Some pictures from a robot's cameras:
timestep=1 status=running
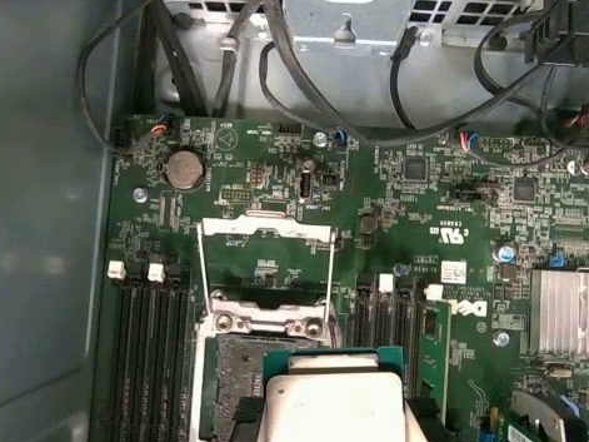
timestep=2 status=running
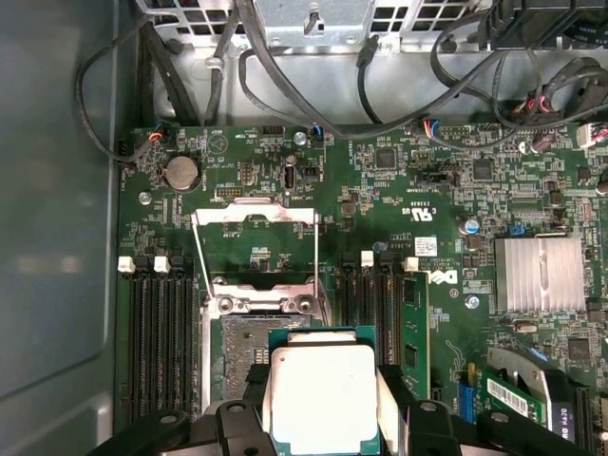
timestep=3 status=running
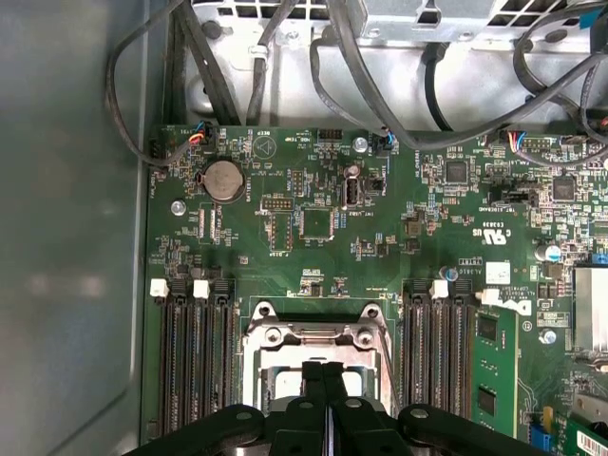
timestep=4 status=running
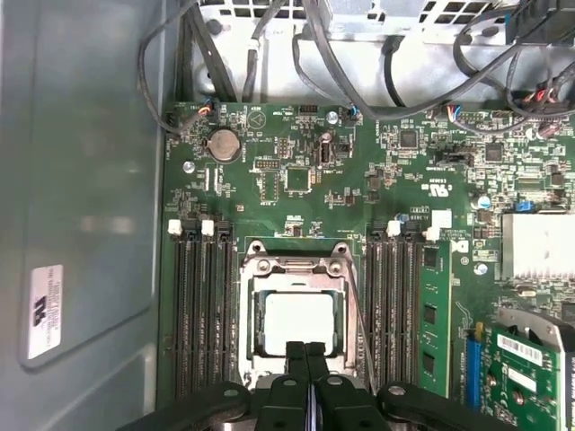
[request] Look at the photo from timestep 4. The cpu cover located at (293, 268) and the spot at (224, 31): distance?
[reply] approx. 17.7 centimeters
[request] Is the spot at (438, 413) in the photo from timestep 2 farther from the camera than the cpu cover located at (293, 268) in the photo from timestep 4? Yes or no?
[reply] no
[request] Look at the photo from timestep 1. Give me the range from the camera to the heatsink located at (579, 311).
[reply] approx. 24.4 centimeters
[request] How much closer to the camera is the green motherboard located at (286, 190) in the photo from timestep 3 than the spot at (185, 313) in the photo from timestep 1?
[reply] 6.1 centimeters
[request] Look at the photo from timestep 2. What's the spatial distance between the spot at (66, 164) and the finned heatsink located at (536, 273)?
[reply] approx. 25.5 centimeters
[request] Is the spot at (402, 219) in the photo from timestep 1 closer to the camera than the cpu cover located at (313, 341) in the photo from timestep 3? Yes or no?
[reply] no
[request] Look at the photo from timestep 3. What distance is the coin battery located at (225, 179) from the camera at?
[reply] approx. 19.2 centimeters
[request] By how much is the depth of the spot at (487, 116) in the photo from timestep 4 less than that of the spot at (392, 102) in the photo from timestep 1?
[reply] 3.7 centimeters
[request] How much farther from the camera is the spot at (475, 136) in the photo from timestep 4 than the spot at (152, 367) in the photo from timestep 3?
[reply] 4.7 centimeters
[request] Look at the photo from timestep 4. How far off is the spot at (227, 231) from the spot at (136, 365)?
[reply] approx. 9.4 centimeters
